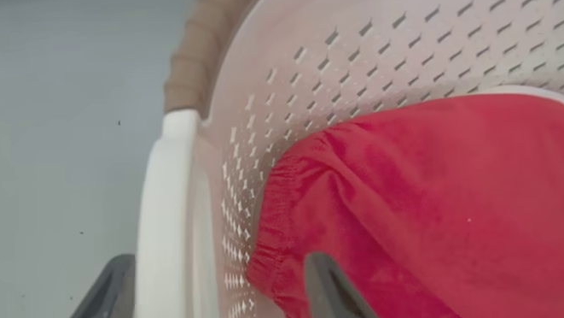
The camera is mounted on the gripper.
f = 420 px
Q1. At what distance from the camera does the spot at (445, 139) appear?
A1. Roughly 0.199 m from the viewpoint.

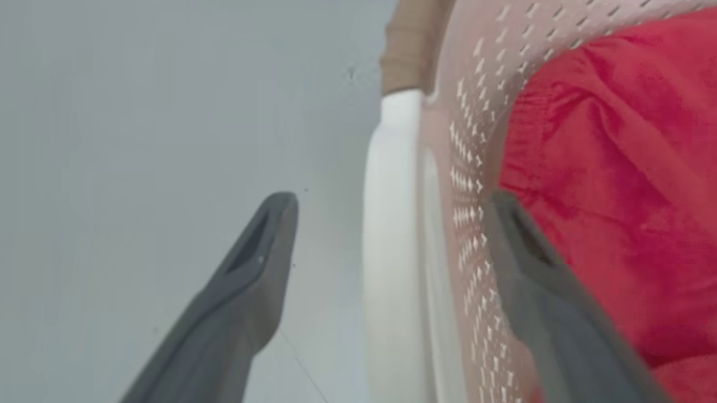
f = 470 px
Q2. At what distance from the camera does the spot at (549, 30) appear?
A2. Roughly 0.143 m from the viewpoint.

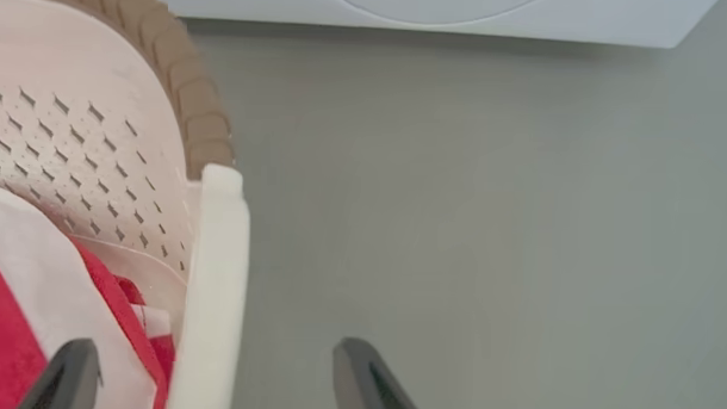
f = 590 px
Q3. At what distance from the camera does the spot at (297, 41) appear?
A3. Roughly 0.300 m from the viewpoint.

